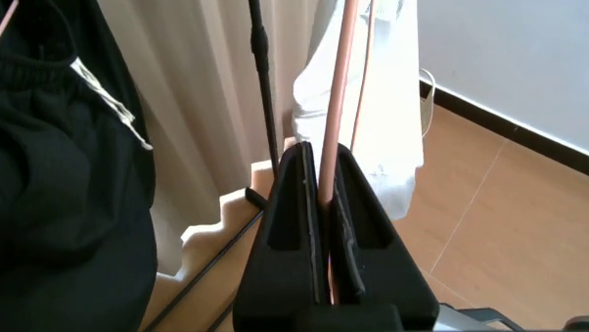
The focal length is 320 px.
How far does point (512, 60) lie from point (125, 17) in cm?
146.4

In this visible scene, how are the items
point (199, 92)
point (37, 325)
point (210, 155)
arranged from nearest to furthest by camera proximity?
point (37, 325), point (199, 92), point (210, 155)

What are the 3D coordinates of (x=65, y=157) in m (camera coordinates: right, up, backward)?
(-0.253, 0.010, -0.347)

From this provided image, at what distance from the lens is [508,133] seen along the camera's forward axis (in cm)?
156.1

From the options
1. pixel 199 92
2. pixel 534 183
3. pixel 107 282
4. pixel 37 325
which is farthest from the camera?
pixel 534 183

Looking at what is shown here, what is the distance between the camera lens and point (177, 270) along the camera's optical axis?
1.199m

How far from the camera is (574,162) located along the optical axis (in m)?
1.421

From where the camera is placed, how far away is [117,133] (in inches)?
19.25

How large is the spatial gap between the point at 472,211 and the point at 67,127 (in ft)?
4.672

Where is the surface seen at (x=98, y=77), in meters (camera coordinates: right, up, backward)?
(-0.296, 0.133, -0.477)

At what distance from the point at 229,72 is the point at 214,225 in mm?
633

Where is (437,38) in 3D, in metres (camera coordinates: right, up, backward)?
(0.675, 0.603, -1.525)

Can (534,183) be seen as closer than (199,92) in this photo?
No

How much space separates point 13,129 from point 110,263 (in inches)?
8.72

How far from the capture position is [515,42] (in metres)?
1.318

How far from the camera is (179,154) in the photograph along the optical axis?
3.047ft

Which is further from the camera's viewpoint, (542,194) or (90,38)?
(542,194)

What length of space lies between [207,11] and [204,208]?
0.688 metres

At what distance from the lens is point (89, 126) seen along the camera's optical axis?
441mm

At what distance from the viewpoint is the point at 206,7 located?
2.571ft

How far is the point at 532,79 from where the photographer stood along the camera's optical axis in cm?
135.9

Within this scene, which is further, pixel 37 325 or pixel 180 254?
pixel 180 254

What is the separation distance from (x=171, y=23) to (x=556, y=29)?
135.3 cm
